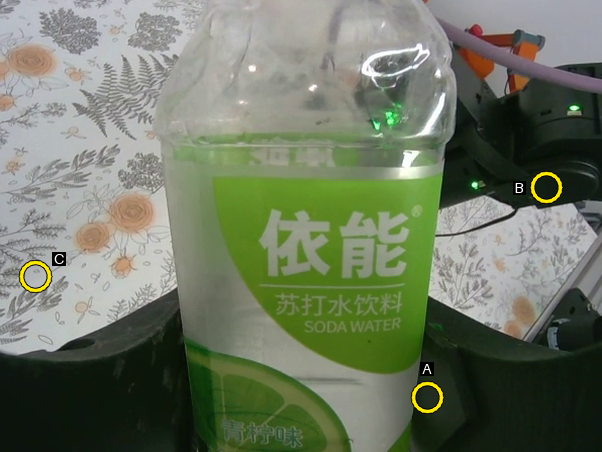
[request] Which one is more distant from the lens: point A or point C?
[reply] Point C.
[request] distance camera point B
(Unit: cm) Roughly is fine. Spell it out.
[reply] Twenty-four centimetres.
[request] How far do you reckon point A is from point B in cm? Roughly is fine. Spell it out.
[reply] Twenty-one centimetres.
